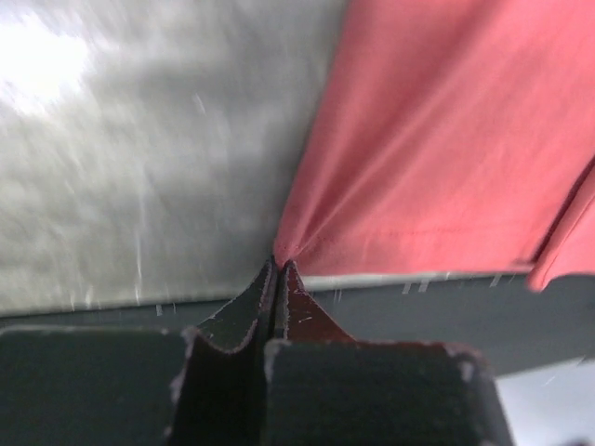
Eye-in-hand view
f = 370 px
In this image, which is closer: the surface at [414, 209] or the table at pixel [112, 140]? Use a full sentence.
In the comparison between the surface at [414, 209] and the table at pixel [112, 140], the closer to the camera is the table at pixel [112, 140].
Camera-to-surface at [588, 120] range? Use a full sentence.
The depth of the surface at [588, 120] is 15.5cm.
Is the camera closer to the surface at [360, 286] than to the surface at [373, 28]?
no
Looking at this photo, would you say the surface at [260, 278] is nearer to the camera than the surface at [413, 174]?
yes
how far is the surface at [260, 278] from the surface at [373, 28] in real life
Use a full sentence.
A straight line from the surface at [373, 28] to the surface at [260, 278] would be 8.5cm long.
